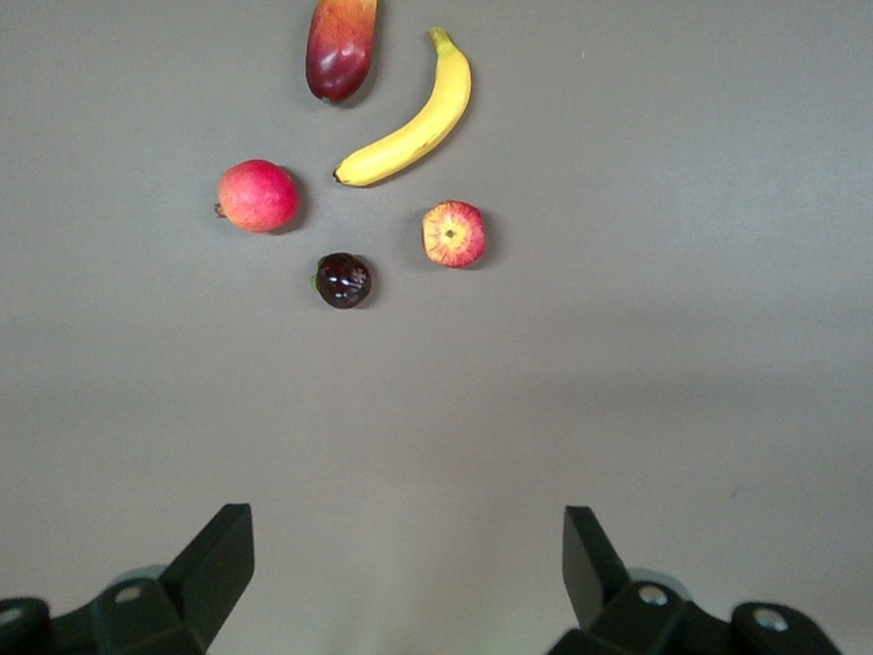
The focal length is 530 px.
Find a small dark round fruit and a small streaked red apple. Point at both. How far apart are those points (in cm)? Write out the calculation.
Small dark round fruit: at (344, 279), depth ≈ 55.8 cm
Small streaked red apple: at (453, 228), depth ≈ 53.3 cm
Difference in the image plane ≈ 12.4 cm
Depth difference = 55.8 − 53.3 = 2.5 cm
Total distance = √(difference in the image plane² + depth difference²) = √(12.4² + 2.5²) = 12.6 cm
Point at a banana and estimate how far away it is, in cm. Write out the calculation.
Location: (404, 146)
Edges: (370, 183), (460, 51)
Span in the image = √((460 − 370)² + (183 − 51)²) = 160 px
Actual span ≈ 16.4 cm
Distance from the camera = focal length × actual span ÷ span in the image = 530 × 16.4 ÷ 160 = 54.3 cm
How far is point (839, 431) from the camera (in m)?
0.606
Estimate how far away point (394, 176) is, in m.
0.590
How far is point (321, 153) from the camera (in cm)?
59.0
